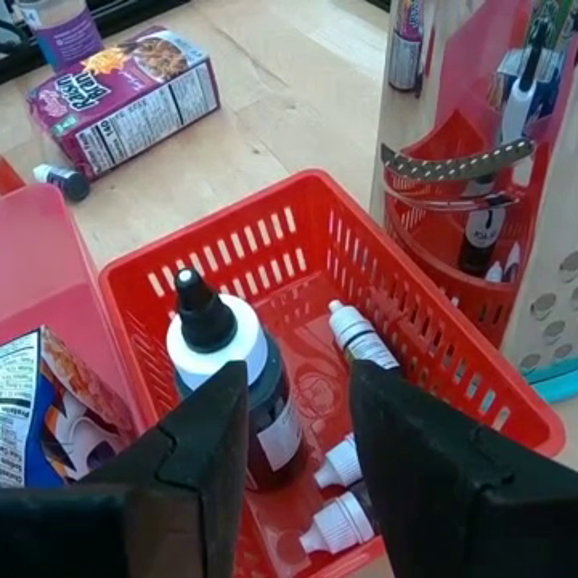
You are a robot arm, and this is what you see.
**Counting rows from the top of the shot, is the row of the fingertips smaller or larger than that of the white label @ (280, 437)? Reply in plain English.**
The row number is smaller for the fingertips.

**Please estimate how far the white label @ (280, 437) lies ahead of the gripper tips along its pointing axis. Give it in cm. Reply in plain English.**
The remaining forward travel before the fingers are even with the white label @ (280, 437) is 5.0 centimetres.

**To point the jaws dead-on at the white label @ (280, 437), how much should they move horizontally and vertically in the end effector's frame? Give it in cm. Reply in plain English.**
The alignment correction needed for the white label @ (280, 437) in the end effector's frame is 0.1 centimetres to the right and 5.2 centimetres down.

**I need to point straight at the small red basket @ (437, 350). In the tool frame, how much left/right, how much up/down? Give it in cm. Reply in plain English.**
The alignment correction needed for the small red basket @ (437, 350) in the gripper frame is 5.9 centimetres to the right and 3.0 centimetres down.

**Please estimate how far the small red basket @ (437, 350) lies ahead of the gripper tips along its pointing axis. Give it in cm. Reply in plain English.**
The remaining forward travel before the fingers are even with the small red basket @ (437, 350) is 7.1 centimetres.

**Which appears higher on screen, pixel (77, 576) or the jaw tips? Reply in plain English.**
In the image, the jaw tips appear higher than pixel (77, 576).

